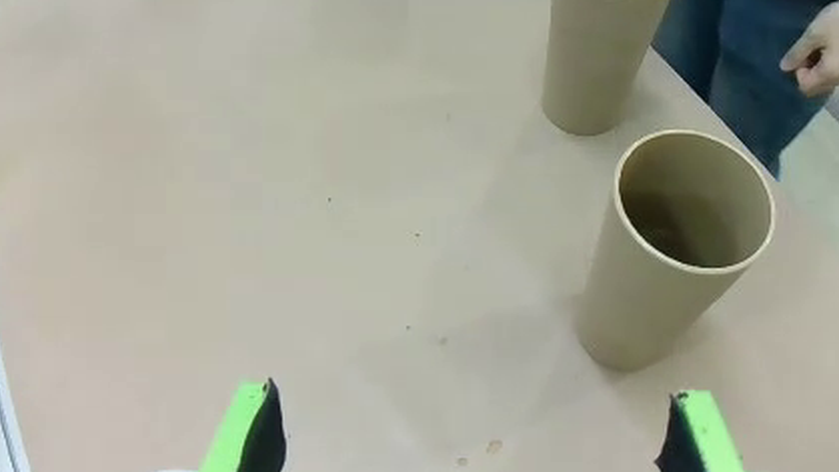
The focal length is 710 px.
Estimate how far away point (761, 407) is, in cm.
43.1
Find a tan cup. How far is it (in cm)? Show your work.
Location: (607, 39)
Edge pixels: (550, 21), (654, 32)
Span in pixels = sqrt((654 - 550)**2 + (32 - 21)**2) = 105 px
Physical span ~ 7.3 cm
Depth = focal length * physical span / span in pixels = 710 * 7.3 / 105 = 49.4 cm
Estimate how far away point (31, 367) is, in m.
0.446
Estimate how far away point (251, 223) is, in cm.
51.7
